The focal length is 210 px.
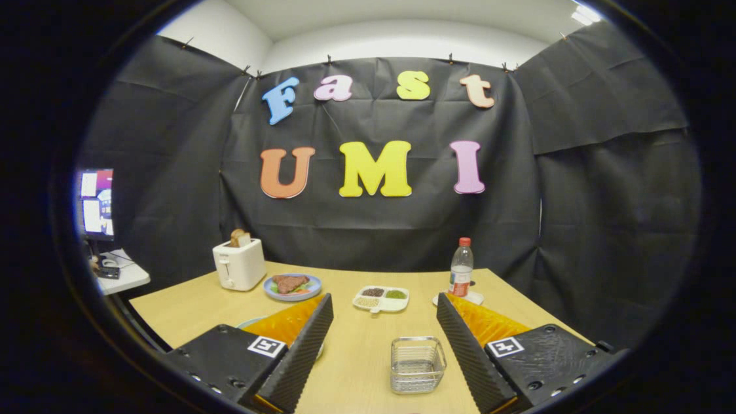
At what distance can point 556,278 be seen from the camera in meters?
0.650

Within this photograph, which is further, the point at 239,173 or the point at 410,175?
the point at 239,173

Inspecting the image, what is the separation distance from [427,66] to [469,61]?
1.009 feet

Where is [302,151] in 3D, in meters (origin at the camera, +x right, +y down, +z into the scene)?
(-0.359, -0.338, 1.070)

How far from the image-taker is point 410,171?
3.225 ft

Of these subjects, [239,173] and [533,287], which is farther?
[239,173]

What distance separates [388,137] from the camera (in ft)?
3.271

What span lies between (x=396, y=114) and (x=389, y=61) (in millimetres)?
465

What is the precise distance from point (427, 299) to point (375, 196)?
0.604 m

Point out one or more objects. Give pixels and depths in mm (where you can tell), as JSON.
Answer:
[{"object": "wooden table", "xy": [360, 382]}, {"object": "blue plate", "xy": [294, 297], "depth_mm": 541}, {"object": "plastic bottle", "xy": [461, 275], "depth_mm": 478}, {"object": "white divided dish", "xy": [381, 298], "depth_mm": 575}, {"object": "wire cutlery holder", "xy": [417, 365]}, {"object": "small white saucer", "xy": [474, 298]}]

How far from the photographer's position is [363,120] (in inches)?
39.79

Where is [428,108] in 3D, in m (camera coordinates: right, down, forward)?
(0.305, -0.597, 0.964)

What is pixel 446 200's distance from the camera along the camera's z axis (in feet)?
3.107

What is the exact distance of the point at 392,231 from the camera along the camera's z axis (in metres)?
0.993

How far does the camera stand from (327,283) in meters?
0.725

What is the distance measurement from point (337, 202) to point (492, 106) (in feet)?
3.420

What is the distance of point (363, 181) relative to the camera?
1.023 m

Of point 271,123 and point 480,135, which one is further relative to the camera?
point 271,123
